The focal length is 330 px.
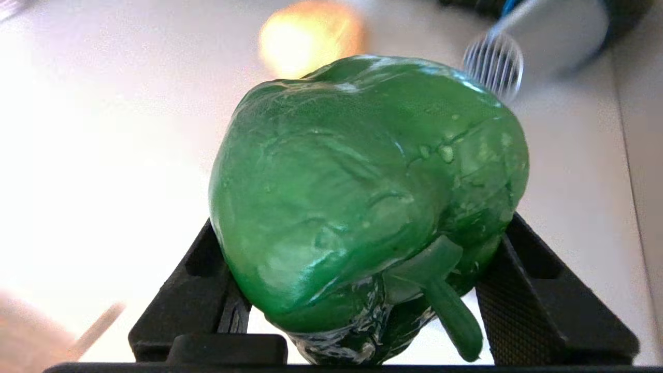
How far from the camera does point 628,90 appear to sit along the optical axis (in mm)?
290

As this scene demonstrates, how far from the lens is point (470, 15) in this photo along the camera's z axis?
404mm
